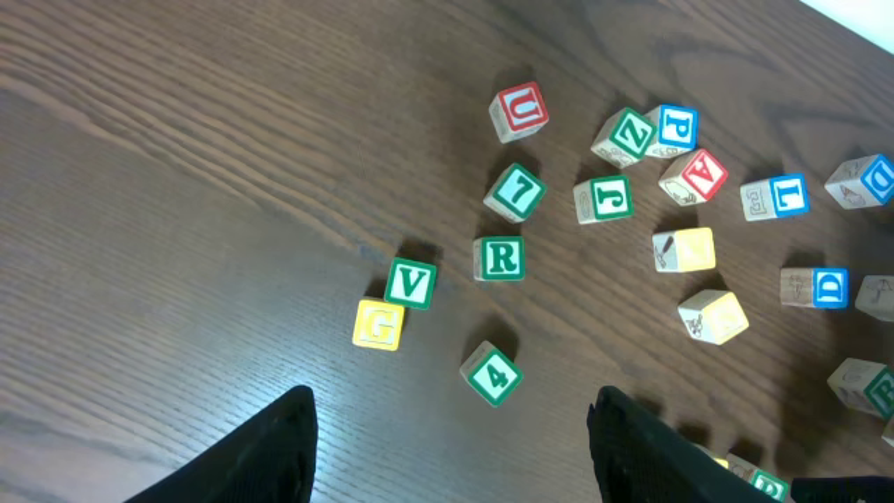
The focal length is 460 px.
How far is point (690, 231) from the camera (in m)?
0.332
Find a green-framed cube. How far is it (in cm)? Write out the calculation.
Position in the image: (414, 274)
Endpoints: (388, 279), (433, 288)
Size in the image = sqrt((433 - 388)^2 + (288 - 279)^2) = 46 px
Actual size ≈ 3.1 cm
Depth = focal length * actual size / size in the image = 460 * 3.1 / 46 = 31.0 cm
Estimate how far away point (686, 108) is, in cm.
36.7
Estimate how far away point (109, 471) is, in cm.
30.4
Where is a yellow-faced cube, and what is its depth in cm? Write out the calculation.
Position in the image: (377, 326)
Endpoints: (374, 348), (382, 301)
Size in the image = sqrt((382 - 374)^2 + (348 - 301)^2) = 48 px
Actual size ≈ 3.1 cm
Depth = focal length * actual size / size in the image = 460 * 3.1 / 48 = 29.7 cm
